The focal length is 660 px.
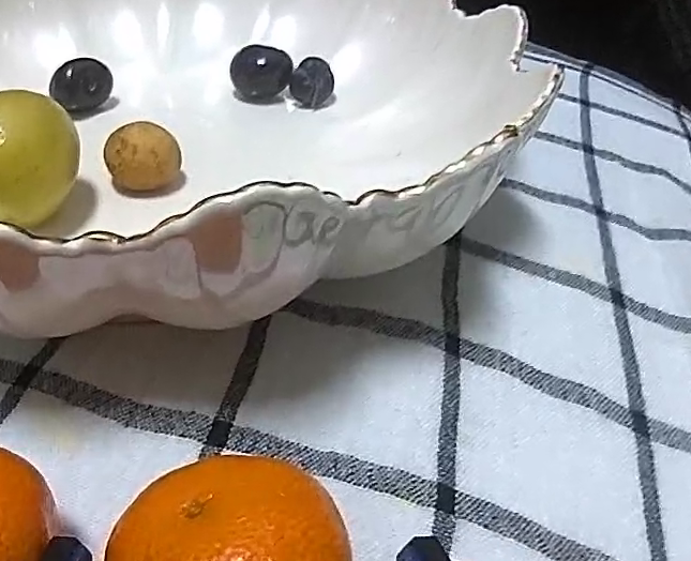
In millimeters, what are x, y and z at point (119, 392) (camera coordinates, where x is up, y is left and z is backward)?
(-30, 61, -168)

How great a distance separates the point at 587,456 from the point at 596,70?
30.9cm

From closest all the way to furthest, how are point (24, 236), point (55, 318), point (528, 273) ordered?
point (24, 236) → point (55, 318) → point (528, 273)

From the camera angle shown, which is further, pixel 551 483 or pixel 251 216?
pixel 551 483

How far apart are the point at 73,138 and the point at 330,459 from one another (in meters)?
0.131

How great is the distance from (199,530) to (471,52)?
8.51 inches

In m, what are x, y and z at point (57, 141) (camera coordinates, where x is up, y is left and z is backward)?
(0.046, 0.089, -0.192)

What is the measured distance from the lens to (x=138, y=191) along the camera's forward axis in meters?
0.232

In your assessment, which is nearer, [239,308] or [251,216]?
[251,216]

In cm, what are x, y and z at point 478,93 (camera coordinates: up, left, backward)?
(7.0, -5.1, -23.9)

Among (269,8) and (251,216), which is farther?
(269,8)

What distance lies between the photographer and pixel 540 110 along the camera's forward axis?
188 mm

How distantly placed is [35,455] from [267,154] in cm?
15.4

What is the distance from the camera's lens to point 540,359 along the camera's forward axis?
0.633 ft

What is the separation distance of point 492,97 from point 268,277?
0.417 feet

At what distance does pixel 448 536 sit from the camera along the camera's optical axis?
0.145 meters

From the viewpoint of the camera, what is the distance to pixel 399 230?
159mm

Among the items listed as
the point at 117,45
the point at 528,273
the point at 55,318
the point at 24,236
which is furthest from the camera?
the point at 117,45

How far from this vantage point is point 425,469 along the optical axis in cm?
16.0

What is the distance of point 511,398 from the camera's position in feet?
0.591

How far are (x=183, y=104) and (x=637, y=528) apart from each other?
0.823 feet

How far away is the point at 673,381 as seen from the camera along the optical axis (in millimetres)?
190

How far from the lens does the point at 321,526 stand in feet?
0.359
